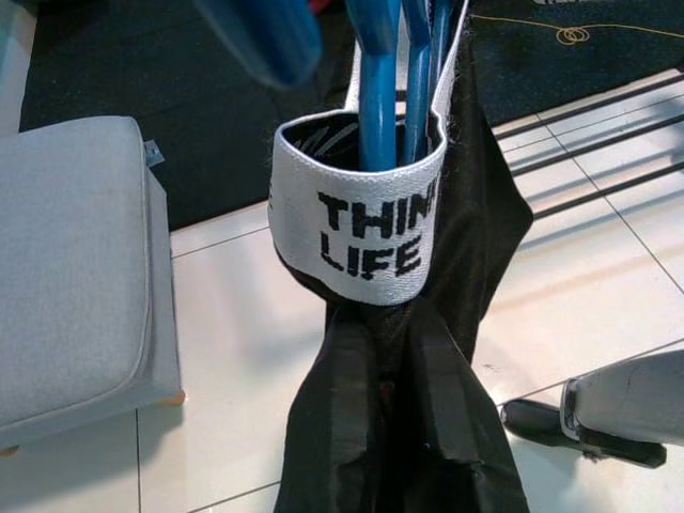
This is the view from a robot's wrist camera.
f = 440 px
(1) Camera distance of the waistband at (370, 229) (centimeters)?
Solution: Approx. 7 centimeters.
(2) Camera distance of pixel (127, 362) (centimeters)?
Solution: Approx. 53 centimeters.
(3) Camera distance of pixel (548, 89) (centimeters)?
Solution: Approx. 108 centimeters.
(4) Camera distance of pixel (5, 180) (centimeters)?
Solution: Approx. 69 centimeters.
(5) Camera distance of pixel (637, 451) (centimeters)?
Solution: Approx. 51 centimeters.
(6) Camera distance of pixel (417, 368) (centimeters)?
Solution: Approx. 7 centimeters.
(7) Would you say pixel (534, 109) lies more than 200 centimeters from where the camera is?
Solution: No.
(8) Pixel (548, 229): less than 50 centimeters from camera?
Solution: No.
